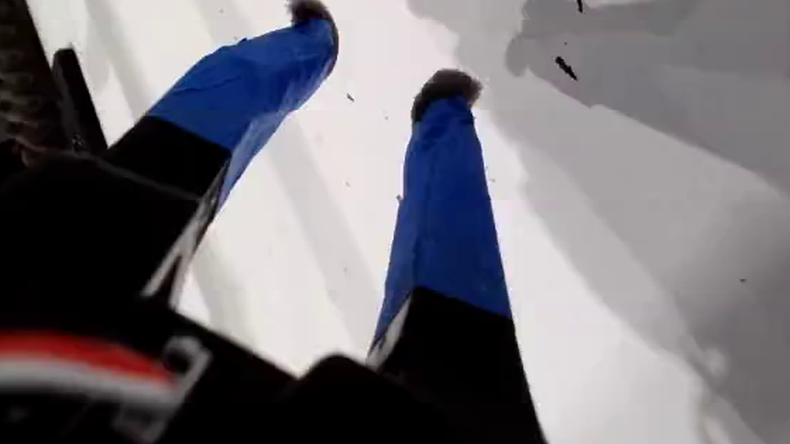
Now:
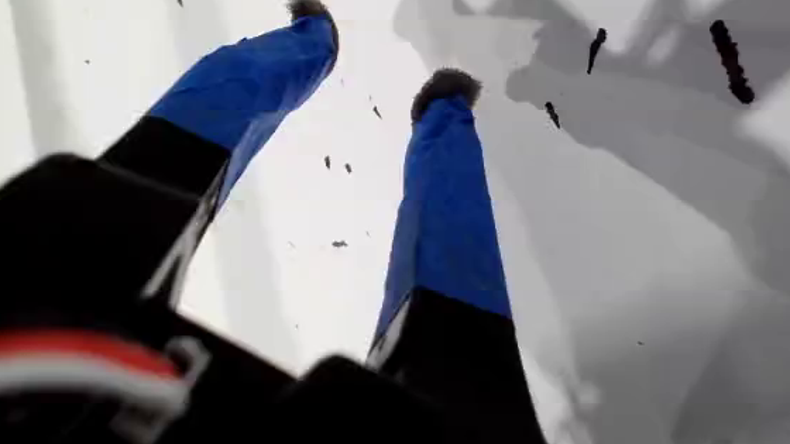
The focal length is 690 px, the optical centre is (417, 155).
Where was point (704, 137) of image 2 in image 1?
[711, 24]
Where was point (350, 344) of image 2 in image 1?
hidden
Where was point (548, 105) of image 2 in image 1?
[558, 60]
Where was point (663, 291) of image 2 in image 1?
[740, 208]
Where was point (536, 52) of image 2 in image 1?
[532, 14]
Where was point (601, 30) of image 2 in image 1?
out of view
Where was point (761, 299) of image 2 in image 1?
out of view
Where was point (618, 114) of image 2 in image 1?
[625, 39]
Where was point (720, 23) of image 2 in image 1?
out of view
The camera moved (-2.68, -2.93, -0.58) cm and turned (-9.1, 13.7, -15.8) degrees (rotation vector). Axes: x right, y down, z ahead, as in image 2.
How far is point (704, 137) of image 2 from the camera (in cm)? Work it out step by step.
In image 1: (711, 24)
Lens distortion: small
Without the rotation = (711, 24) rotated by (9.1, -13.7, 15.8) degrees = (576, -17)
Shift in y = -17 - 137 = -154 px
Pixels from centre = -17 - 155 = -172 px
Depth = (focal length * move down - pixels from centre * move ahead) / shift = (690 * (-2.93) - (-172) * (-0.58)) / (-154) = (-2021.7 - 99.76) / (-154) = -2121.46 / (-154) = 13.8 cm
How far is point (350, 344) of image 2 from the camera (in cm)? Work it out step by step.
In image 1: hidden, so can't triangulate
Depth ~ 22.9 cm
